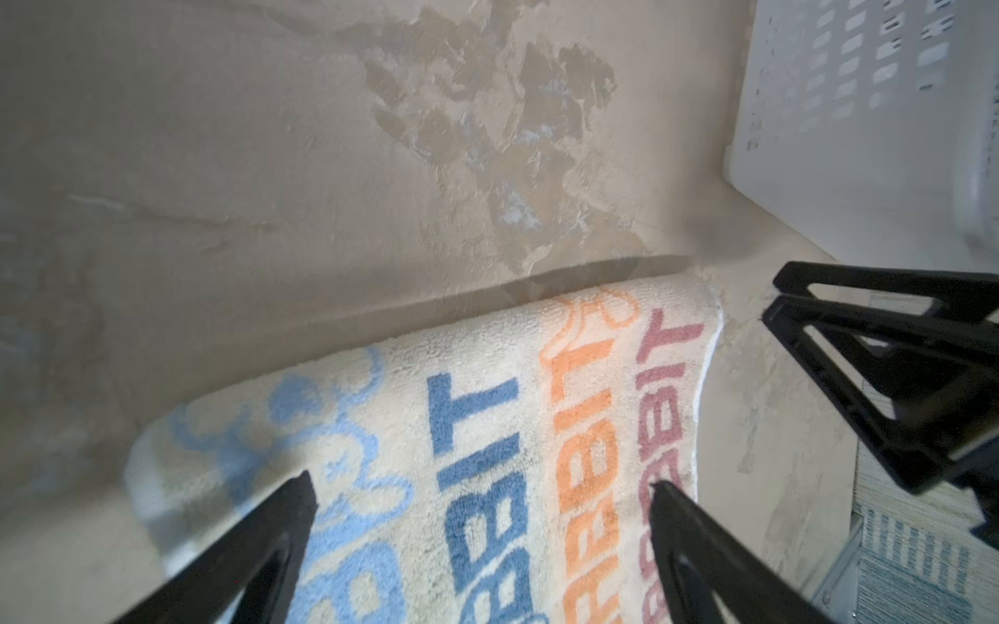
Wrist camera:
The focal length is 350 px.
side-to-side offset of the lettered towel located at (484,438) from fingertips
Looks like 0.2 cm right.
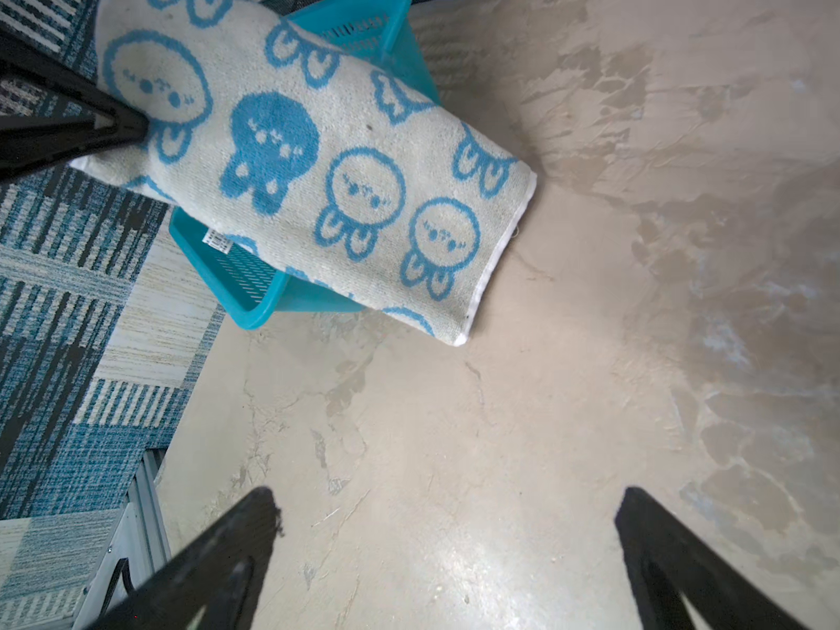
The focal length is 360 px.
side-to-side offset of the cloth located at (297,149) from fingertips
Looks like 8.9 cm left.
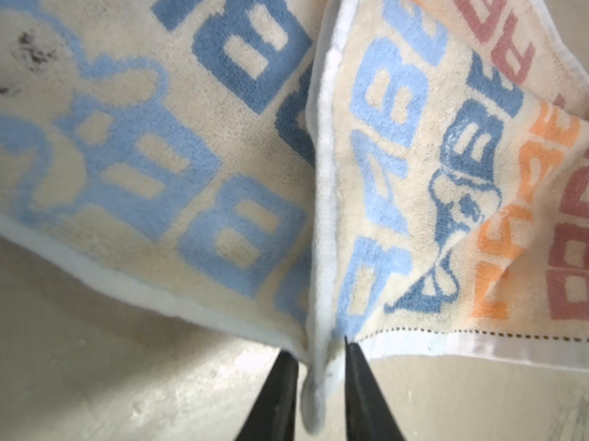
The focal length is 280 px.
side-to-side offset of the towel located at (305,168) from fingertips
Looks like 0.7 cm left.
